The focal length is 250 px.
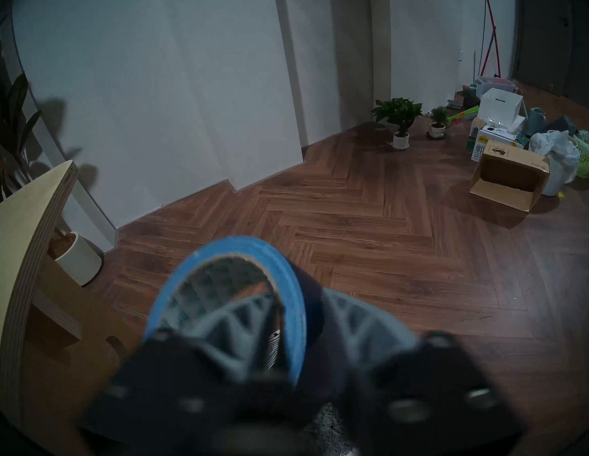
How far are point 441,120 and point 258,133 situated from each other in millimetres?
1231

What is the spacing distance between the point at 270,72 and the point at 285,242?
91.4 centimetres

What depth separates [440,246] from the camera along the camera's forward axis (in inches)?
39.19

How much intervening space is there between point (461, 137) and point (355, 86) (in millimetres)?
852

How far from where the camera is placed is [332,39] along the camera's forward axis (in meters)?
1.487

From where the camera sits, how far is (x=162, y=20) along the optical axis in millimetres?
1030

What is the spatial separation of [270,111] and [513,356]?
154.8 centimetres

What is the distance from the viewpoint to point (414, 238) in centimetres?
104.6

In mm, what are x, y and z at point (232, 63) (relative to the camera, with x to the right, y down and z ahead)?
(-314, -817, 1158)

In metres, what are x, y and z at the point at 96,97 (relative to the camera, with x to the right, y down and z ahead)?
(-1.010, -0.657, 1.084)

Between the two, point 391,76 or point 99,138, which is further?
point 391,76

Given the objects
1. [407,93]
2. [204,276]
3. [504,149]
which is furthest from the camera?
[407,93]

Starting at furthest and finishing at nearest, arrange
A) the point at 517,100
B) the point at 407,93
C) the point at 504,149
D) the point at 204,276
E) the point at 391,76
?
the point at 407,93, the point at 391,76, the point at 517,100, the point at 504,149, the point at 204,276

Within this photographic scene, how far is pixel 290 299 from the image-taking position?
95mm

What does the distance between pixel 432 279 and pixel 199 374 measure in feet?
3.303

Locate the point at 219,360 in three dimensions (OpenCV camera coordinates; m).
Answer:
(-0.021, 0.037, 0.066)

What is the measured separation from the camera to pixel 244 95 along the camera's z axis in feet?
4.177

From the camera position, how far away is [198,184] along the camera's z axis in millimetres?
1620

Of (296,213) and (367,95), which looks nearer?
(296,213)

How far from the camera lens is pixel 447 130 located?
1.710m

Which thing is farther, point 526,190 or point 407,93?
point 407,93

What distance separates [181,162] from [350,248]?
114.1cm

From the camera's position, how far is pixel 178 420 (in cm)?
5.2
